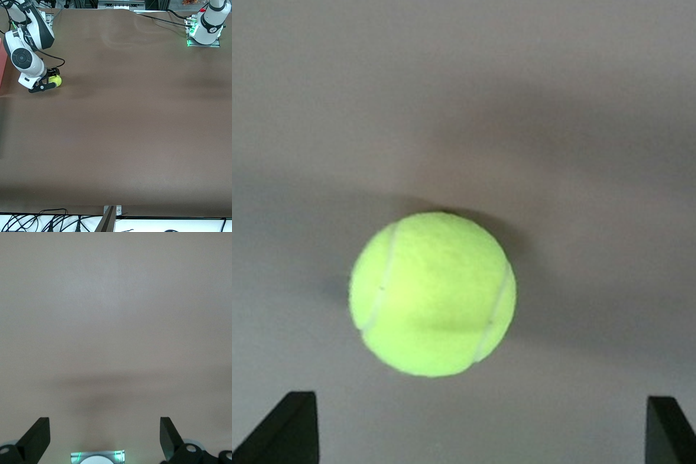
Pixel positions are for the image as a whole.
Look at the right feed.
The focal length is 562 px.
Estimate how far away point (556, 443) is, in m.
0.273
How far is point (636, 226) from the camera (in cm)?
22.4
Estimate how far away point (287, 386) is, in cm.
25.4
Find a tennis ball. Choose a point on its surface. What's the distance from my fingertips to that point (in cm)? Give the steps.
Where the fingertips would meet: pixel (486, 406), depth ≈ 16.4 cm
Tennis ball: pixel (433, 294), depth ≈ 18.1 cm
Ahead = object depth − fingertip depth = 18.1 − 16.4 = 1.7 cm
Right of the fingertips ≈ -1.8 cm
Down from the fingertips ≈ -3.0 cm
Distance = √(ahead² + right² + down²) = √(1.7² + (-1.8)² + (-3.0)²) = 3.9 cm
